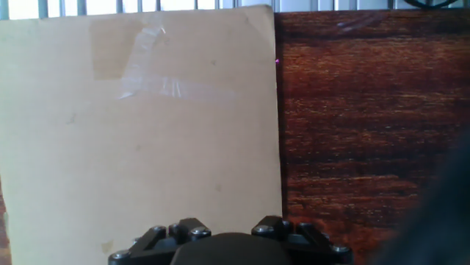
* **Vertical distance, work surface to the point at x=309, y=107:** 0.000m.
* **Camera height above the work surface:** 0.347m.
